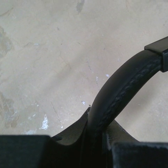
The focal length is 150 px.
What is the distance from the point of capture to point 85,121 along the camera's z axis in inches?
4.27

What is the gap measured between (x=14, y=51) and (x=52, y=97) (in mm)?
121

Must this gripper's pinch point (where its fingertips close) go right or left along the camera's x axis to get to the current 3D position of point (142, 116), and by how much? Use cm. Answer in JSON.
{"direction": "right", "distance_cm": 9.9}

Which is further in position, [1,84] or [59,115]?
[1,84]

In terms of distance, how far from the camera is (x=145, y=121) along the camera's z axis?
28.0 centimetres

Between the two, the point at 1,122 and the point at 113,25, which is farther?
the point at 1,122

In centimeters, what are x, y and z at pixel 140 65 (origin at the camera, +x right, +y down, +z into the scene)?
(2.9, -0.9, 7.4)

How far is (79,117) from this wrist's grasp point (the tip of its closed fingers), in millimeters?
160

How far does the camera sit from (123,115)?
28.7 centimetres

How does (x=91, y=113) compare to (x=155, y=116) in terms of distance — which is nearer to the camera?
(x=91, y=113)

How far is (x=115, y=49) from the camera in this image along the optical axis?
29.5cm

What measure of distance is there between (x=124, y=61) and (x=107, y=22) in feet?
0.279

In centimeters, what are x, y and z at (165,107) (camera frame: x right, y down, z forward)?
(16.1, 4.7, 27.5)

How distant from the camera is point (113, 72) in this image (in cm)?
29.4

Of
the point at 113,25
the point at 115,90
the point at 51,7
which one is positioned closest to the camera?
the point at 115,90

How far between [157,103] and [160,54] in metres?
0.239

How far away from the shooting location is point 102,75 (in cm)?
29.7

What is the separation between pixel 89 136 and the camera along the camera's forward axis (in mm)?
86

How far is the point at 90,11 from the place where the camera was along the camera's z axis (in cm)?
30.6

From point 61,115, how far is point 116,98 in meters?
0.244

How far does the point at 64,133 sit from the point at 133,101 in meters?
0.225

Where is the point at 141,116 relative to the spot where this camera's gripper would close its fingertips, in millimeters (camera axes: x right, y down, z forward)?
(97, 37, 134)

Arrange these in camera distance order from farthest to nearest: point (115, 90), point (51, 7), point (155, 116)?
point (51, 7), point (155, 116), point (115, 90)

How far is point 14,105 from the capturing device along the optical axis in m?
0.322

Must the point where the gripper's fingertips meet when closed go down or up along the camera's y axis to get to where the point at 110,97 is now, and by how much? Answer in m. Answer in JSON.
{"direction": "up", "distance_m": 0.019}

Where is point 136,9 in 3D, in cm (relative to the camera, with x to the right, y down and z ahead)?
(10.6, -15.1, 29.1)

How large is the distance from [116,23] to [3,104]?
27.7cm
